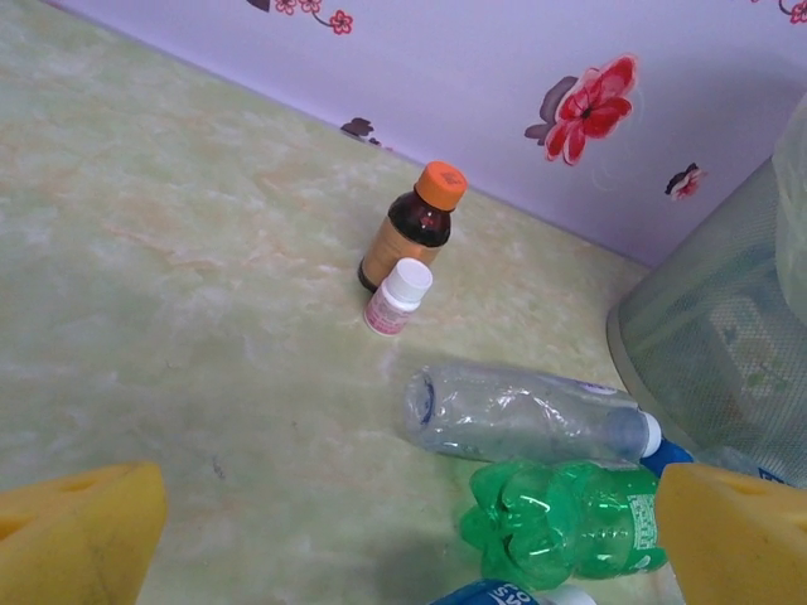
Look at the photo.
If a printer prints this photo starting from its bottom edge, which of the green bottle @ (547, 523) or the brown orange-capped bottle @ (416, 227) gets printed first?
The green bottle
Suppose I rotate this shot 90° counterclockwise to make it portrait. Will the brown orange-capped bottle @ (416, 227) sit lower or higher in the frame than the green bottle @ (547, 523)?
Lower
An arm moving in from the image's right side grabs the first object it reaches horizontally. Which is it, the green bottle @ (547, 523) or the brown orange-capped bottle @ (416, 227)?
The green bottle
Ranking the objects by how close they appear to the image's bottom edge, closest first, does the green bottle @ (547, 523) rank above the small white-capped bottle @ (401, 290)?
Yes
